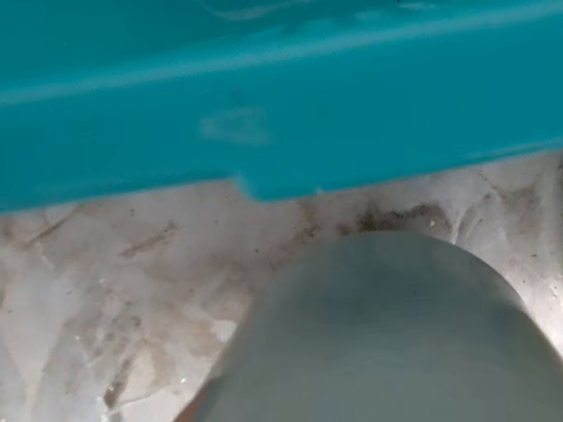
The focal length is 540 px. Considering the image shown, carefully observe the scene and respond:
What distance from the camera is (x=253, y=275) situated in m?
0.17

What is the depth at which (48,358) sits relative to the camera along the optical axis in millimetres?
184

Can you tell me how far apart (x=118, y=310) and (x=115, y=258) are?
0.049ft

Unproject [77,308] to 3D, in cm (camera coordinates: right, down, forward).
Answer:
(-5.8, 2.8, 18.1)

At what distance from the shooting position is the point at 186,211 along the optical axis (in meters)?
0.17

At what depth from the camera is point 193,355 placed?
6.99 inches

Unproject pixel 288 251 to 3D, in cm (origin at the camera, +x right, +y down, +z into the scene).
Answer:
(0.4, 1.2, 16.9)

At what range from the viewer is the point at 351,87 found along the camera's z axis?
0.189ft

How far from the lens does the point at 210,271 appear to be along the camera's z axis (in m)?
0.17

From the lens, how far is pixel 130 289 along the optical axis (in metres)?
0.18

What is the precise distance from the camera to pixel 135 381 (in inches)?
7.13

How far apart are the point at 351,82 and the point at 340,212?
0.11 m

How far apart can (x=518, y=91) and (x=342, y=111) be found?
0.064 feet

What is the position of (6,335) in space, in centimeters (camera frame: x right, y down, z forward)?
(-7.9, 3.5, 18.5)

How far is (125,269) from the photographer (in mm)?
177
